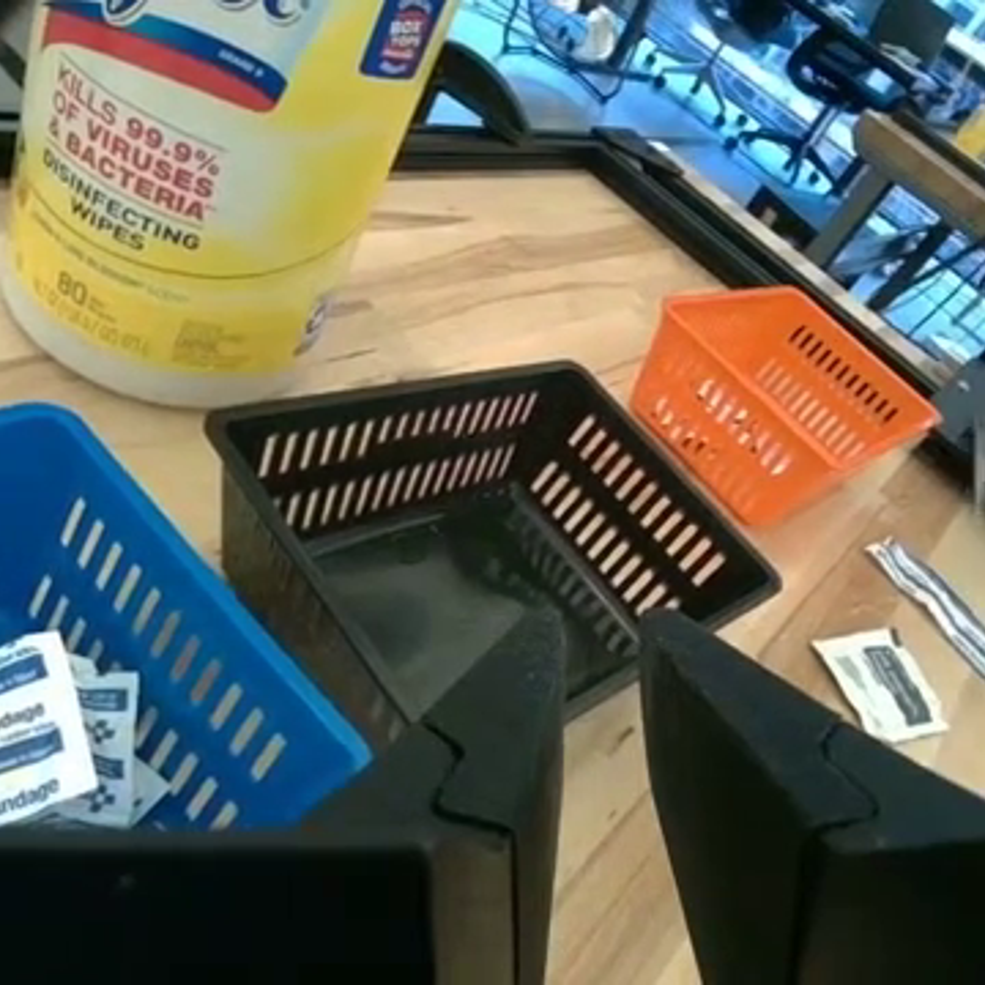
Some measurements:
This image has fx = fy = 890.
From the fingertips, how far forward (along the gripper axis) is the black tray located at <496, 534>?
8.3 inches or so.
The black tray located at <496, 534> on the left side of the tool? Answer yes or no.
Yes
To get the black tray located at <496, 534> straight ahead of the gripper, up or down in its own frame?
Go down.
